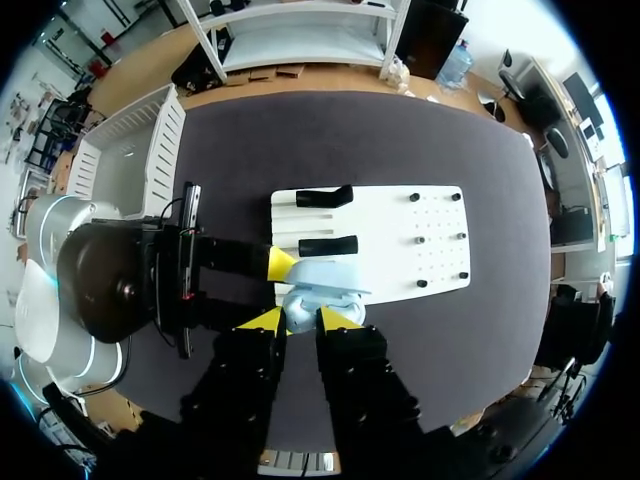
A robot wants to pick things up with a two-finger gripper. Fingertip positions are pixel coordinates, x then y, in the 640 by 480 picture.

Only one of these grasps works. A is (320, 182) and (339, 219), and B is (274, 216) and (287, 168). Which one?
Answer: A

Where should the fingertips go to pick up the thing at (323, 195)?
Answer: [[321, 185], [325, 216]]

